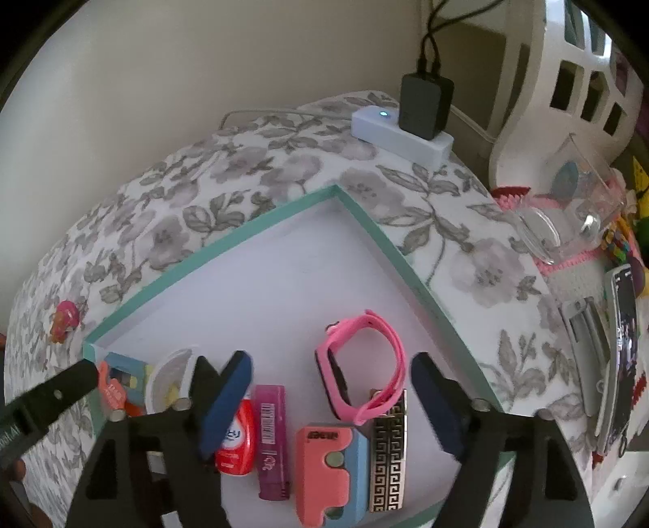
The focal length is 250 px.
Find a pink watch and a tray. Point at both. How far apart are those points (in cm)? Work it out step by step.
Pink watch: at (339, 332), depth ≈ 14.9 cm
Tray: at (309, 265), depth ≈ 18.9 cm
Difference in the image plane ≈ 4.9 cm
Depth difference = 18.9 - 14.9 = 4.0 cm
Straight-line distance = √(difference in the image plane² + depth difference²) = √(4.9² + 4.0²) = 6.3 cm
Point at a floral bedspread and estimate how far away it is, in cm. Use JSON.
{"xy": [219, 182], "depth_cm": 25.3}
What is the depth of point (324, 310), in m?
0.173
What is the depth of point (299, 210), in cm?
19.1
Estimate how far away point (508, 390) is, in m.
0.133
